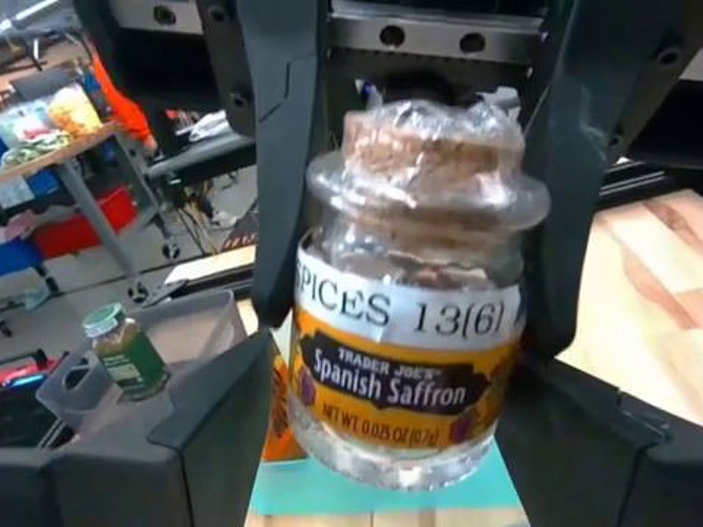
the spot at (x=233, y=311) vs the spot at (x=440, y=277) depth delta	442 mm
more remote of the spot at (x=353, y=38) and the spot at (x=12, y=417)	the spot at (x=12, y=417)
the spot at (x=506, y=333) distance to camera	72 mm
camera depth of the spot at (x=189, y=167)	1004 mm
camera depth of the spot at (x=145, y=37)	133 mm
